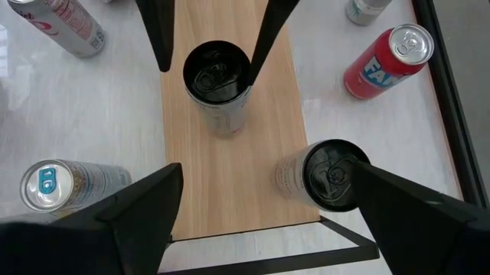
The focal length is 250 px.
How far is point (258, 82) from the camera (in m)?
0.361
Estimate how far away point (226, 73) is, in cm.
19.7
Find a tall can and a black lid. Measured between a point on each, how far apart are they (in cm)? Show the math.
Tall can: pixel (217, 66), depth ≈ 19.8 cm
Black lid: pixel (332, 156), depth ≈ 19.1 cm
Difference in the image plane ≈ 11.5 cm
Depth difference = 19.8 − 19.1 = 0.7 cm
Distance = √(difference in the image plane² + depth difference²) = √(11.5² + 0.7²) = 11.5 cm
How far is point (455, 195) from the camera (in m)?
0.389
